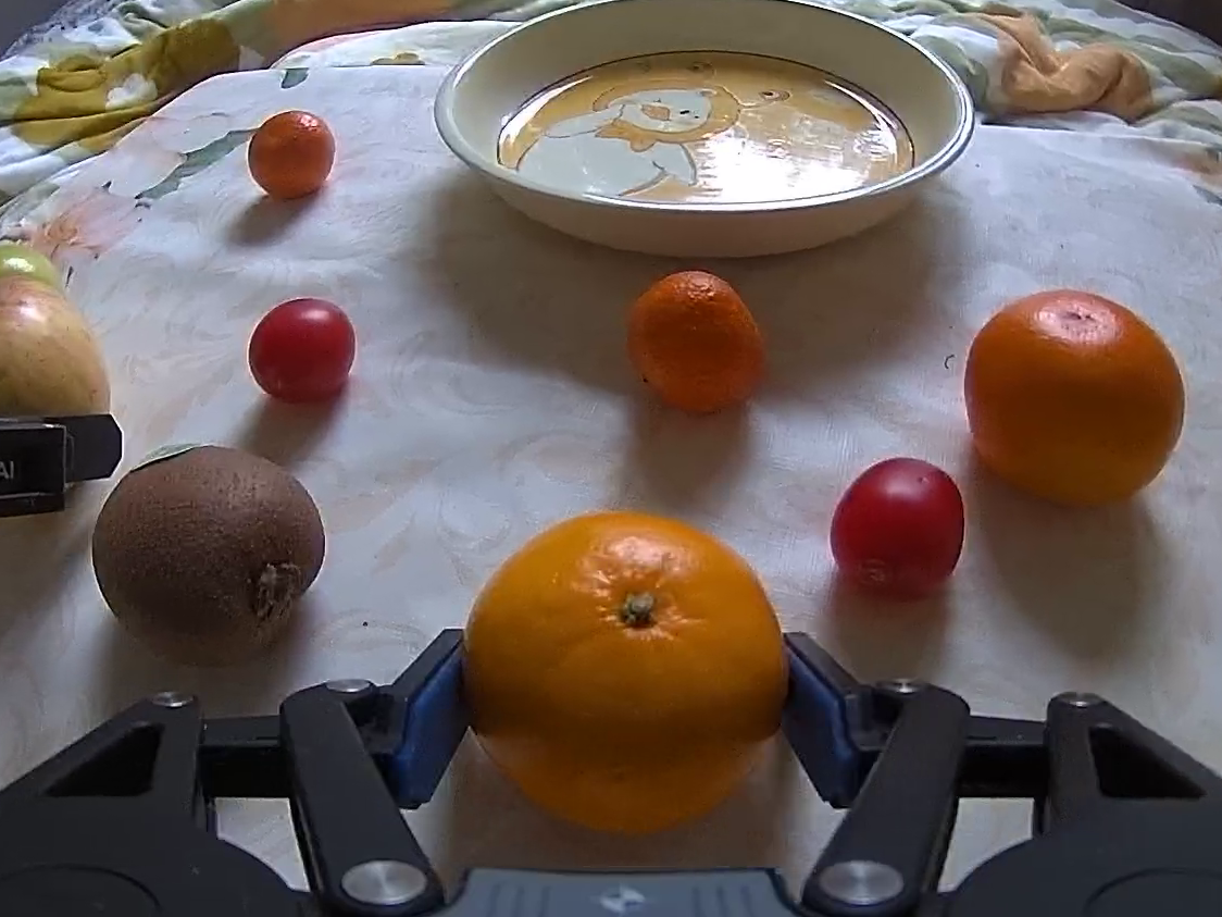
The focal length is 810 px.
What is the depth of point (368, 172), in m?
0.31
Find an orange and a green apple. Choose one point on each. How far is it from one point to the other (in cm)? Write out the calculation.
Orange: pixel (622, 648), depth ≈ 11.1 cm
Green apple: pixel (0, 260), depth ≈ 22.5 cm
Difference across the image ≈ 24.4 cm
Depth difference = 22.5 - 11.1 = 11.4 cm
Total distance = √(difference across the image² + depth difference²) = √(24.4² + 11.4²) = 26.9 cm
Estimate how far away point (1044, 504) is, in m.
0.19
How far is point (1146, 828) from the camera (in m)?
0.06
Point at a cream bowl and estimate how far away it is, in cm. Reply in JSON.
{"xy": [894, 74], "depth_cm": 29.6}
